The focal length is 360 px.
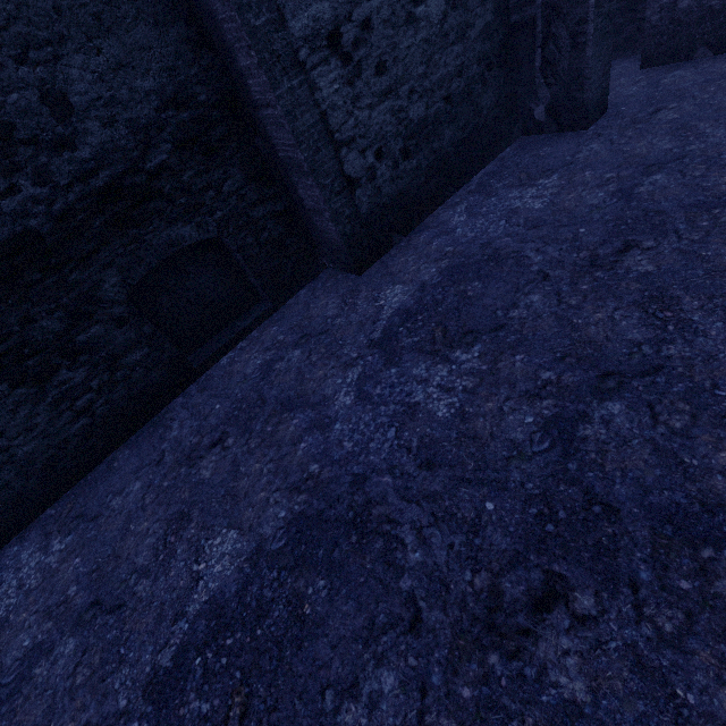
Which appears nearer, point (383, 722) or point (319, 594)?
point (383, 722)

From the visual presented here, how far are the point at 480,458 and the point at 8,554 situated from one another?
207 inches

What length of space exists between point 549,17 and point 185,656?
824 cm

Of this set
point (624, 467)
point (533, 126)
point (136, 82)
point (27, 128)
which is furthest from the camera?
point (533, 126)

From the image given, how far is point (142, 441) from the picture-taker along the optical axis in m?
4.56

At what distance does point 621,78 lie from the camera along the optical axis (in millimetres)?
6422

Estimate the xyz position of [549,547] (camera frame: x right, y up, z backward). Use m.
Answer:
(1.13, -1.12, -2.21)

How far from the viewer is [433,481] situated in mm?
2762

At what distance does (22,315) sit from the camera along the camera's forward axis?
11.9 feet

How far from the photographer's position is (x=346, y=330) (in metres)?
4.49

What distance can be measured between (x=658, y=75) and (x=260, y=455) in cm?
846

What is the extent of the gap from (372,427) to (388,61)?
4.37m

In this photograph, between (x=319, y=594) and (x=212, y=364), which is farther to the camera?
(x=212, y=364)

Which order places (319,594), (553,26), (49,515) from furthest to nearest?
(553,26) → (49,515) → (319,594)

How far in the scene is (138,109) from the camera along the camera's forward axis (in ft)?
12.1

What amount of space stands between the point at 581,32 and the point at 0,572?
966 centimetres

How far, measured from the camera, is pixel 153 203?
403 centimetres

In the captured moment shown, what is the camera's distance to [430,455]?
2.92m

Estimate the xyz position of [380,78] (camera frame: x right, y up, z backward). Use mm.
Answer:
(213, 3449, -4406)

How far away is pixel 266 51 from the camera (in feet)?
11.7

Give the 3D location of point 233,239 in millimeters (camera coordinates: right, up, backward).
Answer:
(-1693, 1604, -4730)

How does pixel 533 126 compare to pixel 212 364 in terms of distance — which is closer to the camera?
pixel 212 364

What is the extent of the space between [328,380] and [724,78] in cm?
695
